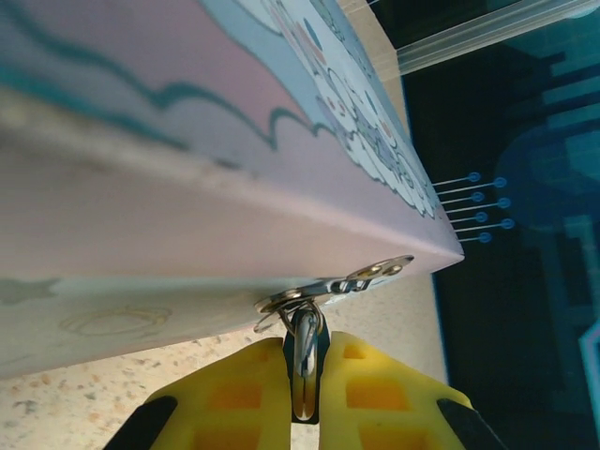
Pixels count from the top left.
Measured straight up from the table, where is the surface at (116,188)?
9.6 cm.
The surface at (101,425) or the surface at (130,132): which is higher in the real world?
The surface at (130,132).
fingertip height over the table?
7.3 cm.
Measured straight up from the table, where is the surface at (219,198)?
9.9 cm.
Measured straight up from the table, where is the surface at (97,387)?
0.0 cm.
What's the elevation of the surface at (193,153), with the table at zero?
10.0 cm.
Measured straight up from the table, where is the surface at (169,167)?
9.9 cm.
